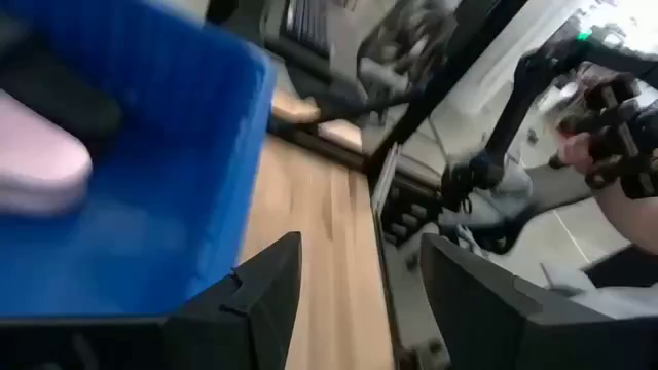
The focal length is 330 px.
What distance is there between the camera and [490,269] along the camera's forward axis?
0.077 metres

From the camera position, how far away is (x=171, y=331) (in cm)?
3.5

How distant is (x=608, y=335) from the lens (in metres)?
0.042

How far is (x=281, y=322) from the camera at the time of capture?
8.0 centimetres

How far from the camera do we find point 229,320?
0.180 ft

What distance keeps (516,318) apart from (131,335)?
0.060 meters

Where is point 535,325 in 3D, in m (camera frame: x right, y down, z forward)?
(0.034, 0.023, 0.055)

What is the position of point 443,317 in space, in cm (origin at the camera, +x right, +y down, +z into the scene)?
(3.0, 3.5, 8.9)

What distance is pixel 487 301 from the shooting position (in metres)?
0.067

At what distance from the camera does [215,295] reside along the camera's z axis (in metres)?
0.065

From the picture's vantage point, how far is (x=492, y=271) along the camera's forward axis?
7.5 centimetres

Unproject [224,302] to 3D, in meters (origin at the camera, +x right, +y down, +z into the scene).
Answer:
(-0.020, 0.021, 0.062)

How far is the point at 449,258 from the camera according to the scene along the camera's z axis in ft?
0.277

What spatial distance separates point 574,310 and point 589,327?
0.059 feet

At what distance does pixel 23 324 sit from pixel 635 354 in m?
0.068
